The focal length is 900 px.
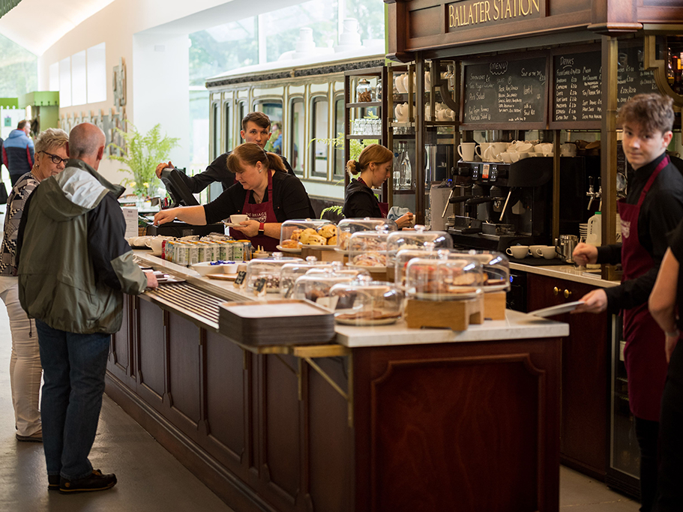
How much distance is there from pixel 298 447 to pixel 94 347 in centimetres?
119

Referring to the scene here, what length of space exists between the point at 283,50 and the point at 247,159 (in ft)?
33.3

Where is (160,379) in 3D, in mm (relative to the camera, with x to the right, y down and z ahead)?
(-1038, 708, 5118)

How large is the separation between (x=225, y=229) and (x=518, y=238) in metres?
4.51

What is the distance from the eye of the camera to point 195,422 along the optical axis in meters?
4.59

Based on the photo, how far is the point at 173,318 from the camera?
15.7 feet

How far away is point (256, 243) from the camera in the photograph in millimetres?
5495

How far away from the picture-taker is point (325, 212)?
869cm

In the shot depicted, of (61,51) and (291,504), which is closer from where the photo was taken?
(291,504)

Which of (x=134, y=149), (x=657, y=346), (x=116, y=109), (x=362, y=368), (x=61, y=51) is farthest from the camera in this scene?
(x=61, y=51)

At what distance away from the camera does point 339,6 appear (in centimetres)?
1248

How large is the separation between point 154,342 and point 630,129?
3028mm

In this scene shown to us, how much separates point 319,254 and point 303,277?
0.78m

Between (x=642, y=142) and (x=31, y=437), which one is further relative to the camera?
(x=31, y=437)

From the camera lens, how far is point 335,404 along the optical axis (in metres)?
3.15

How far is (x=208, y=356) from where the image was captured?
4.37 m

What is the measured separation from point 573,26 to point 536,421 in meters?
2.13

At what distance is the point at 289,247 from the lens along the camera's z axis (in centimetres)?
446

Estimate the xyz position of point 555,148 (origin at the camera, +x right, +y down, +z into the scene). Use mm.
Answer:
(1277, -639, 5354)

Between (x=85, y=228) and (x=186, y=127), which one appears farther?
(x=186, y=127)

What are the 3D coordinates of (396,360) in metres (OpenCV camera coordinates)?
(0.18, 0.35, 2.98)

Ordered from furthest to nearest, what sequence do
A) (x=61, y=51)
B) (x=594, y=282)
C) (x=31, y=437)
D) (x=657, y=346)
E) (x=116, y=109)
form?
(x=61, y=51)
(x=116, y=109)
(x=31, y=437)
(x=594, y=282)
(x=657, y=346)

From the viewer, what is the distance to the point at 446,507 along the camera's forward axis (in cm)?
310
